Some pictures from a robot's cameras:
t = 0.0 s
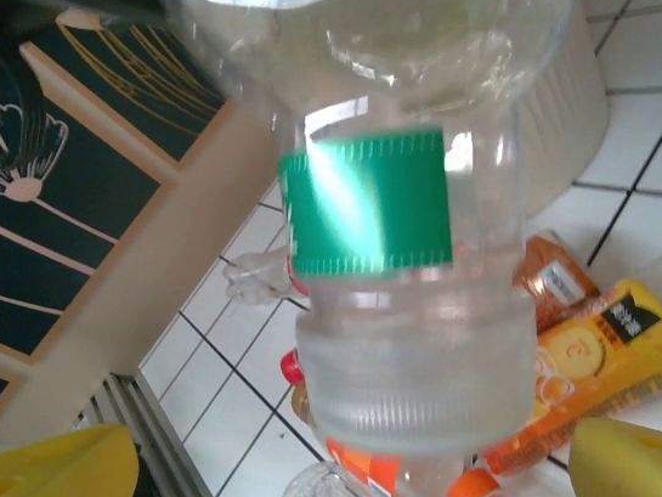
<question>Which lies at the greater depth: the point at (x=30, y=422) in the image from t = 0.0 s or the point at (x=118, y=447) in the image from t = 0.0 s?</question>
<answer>the point at (x=30, y=422) in the image from t = 0.0 s</answer>
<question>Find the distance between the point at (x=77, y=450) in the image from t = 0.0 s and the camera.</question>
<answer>approximately 7.7 cm</answer>
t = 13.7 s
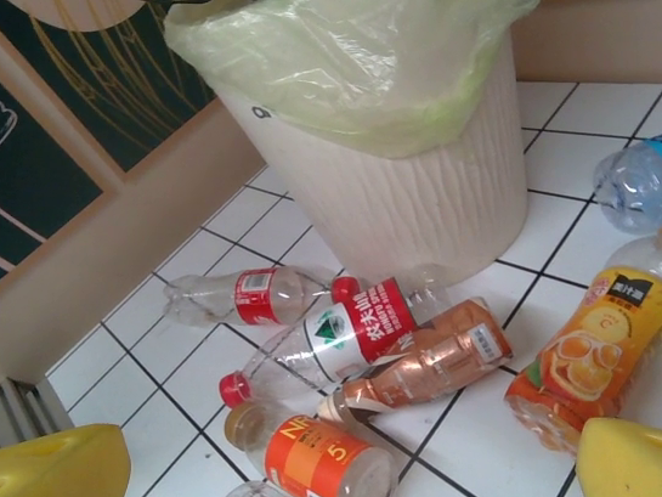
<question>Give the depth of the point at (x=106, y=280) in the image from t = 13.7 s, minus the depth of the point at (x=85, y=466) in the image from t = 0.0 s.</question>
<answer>67.7 cm</answer>
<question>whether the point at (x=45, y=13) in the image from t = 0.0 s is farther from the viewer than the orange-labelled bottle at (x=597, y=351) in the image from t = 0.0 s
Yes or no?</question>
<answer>no</answer>
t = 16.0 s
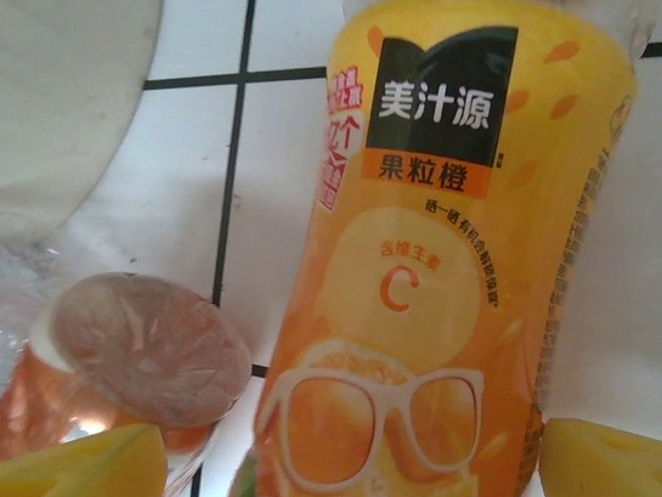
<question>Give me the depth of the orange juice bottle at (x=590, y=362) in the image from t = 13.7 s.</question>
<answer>approximately 29.6 cm</answer>
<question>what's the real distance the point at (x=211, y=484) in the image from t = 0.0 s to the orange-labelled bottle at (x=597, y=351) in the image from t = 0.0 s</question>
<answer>approximately 37.6 cm</answer>
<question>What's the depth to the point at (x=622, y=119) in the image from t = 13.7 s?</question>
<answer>approximately 52.5 cm</answer>
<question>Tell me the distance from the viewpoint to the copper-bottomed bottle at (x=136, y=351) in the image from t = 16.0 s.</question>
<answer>approximately 11.5 cm</answer>
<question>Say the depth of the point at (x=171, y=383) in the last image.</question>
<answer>approximately 11.3 cm</answer>
